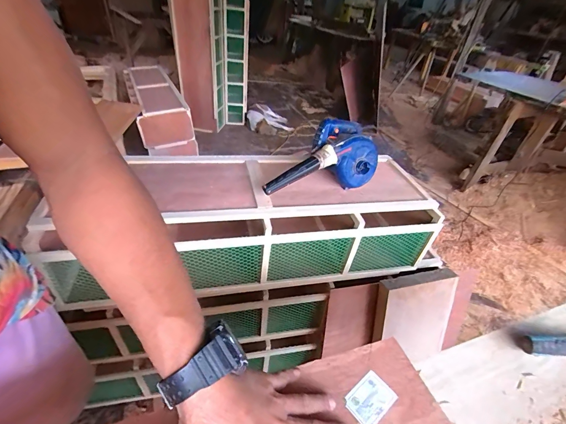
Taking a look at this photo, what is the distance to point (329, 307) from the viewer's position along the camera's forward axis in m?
0.971

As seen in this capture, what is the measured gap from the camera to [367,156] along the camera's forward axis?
34.12 inches

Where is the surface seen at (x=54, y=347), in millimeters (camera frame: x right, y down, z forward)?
(-412, 245, 529)

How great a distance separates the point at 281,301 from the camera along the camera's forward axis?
917 millimetres

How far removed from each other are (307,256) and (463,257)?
1.711 metres

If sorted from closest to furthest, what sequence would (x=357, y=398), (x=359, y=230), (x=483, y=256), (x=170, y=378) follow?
(x=170, y=378) → (x=357, y=398) → (x=359, y=230) → (x=483, y=256)

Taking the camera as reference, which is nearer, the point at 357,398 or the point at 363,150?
the point at 357,398

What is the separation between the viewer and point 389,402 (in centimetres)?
35.6

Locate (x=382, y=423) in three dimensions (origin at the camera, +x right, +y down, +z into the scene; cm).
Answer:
(11.5, 24.5, 33.9)

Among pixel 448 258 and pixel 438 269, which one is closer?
pixel 438 269

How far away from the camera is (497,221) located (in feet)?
7.835

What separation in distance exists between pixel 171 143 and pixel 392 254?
6.936ft

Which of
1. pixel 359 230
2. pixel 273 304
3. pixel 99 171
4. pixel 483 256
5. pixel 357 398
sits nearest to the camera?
pixel 99 171

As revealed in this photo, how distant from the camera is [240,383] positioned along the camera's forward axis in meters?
0.275

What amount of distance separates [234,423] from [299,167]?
61.8 centimetres

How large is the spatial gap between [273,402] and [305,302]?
2.199 ft

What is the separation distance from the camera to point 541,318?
52.0 centimetres

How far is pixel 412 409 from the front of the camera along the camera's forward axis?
0.353 metres

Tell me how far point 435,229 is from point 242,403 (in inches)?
31.58

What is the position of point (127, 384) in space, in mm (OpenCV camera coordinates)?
(-496, 550, 936)

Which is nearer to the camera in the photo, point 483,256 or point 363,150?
point 363,150

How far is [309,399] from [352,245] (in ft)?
1.840

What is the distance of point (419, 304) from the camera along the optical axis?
980 millimetres
